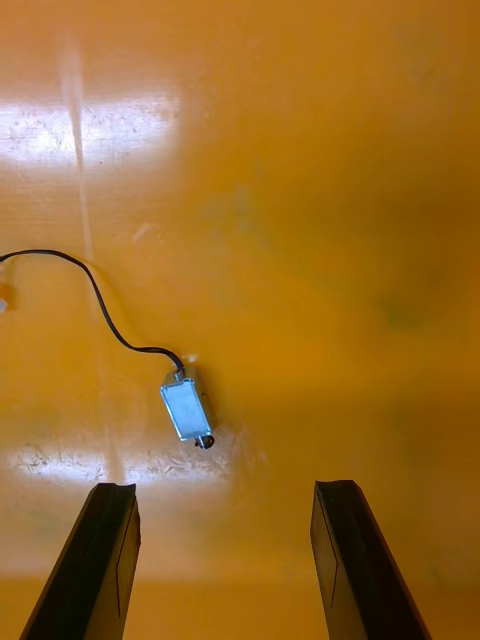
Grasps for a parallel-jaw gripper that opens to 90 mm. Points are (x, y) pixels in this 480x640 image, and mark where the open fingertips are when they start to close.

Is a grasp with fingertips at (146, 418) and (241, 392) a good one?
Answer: Yes

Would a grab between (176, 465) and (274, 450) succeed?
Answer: No

